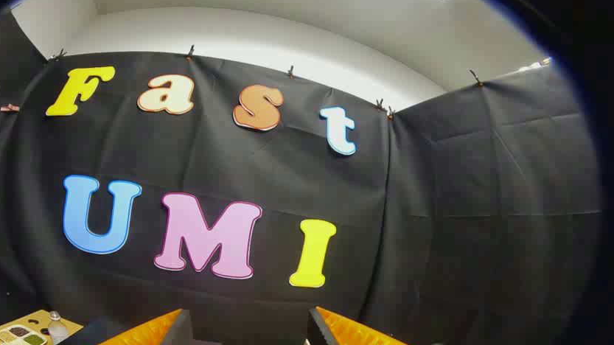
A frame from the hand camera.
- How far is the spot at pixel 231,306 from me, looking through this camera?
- 27.7 inches
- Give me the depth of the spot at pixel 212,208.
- 31.1 inches
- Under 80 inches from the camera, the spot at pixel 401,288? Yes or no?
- Yes
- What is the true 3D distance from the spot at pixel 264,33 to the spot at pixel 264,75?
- 28.7 inches
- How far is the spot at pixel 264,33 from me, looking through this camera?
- 57.0 inches
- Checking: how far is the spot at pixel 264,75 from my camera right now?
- 42.1 inches
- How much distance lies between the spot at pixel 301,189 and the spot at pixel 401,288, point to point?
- 25.9 inches
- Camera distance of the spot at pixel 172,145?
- 31.3 inches
